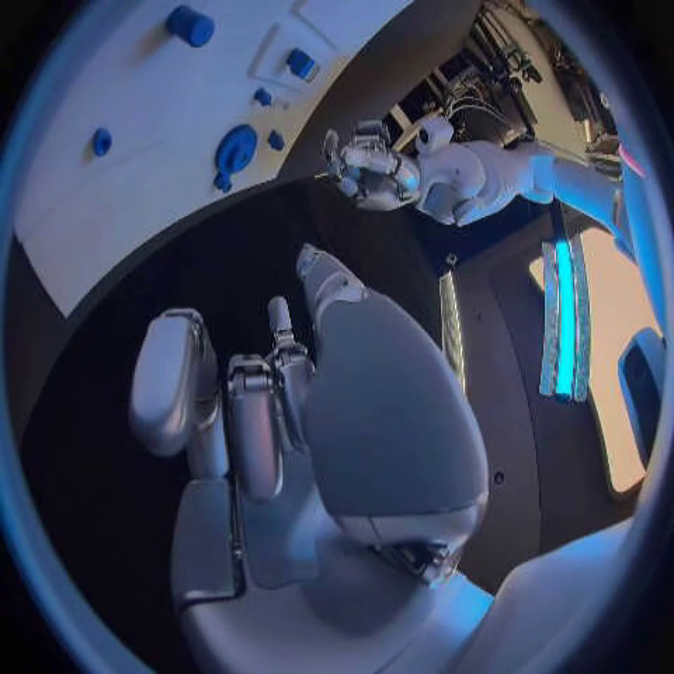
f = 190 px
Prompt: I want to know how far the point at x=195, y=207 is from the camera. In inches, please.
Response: 8.1 in.

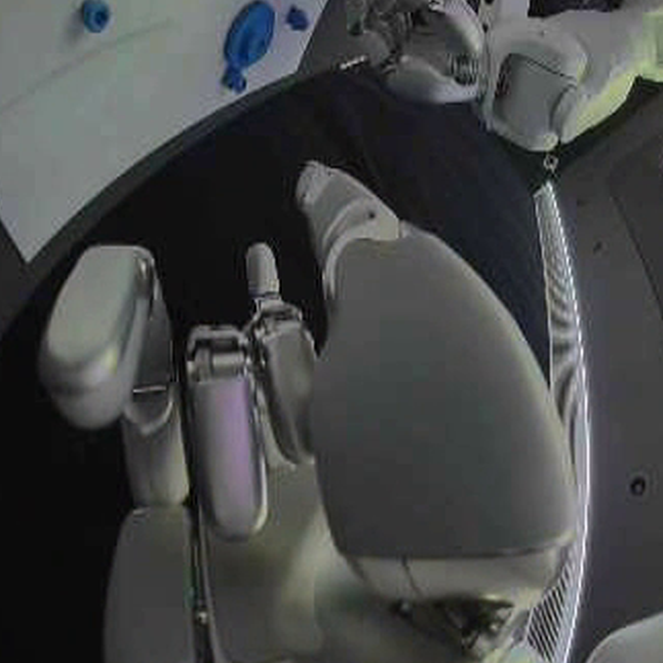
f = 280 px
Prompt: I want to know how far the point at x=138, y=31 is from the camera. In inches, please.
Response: 4.3 in.

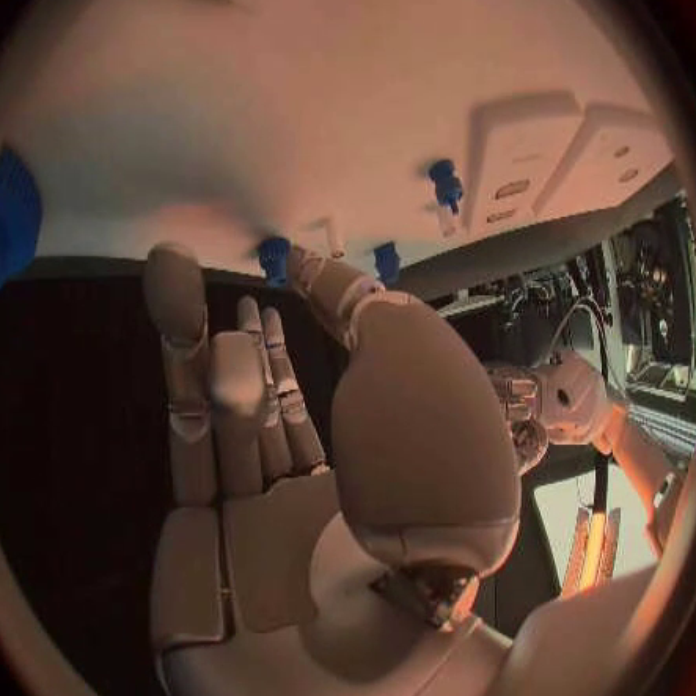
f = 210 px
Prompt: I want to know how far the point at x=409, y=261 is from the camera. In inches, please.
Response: 9.0 in.

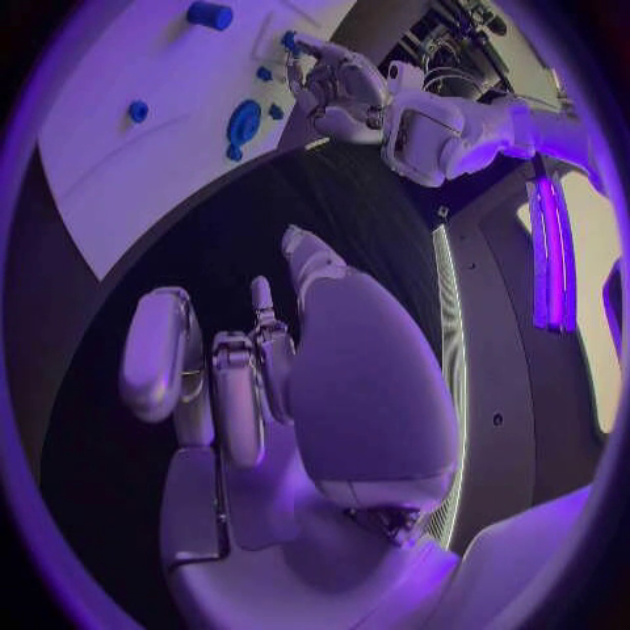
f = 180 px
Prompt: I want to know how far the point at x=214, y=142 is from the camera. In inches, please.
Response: 7.0 in.

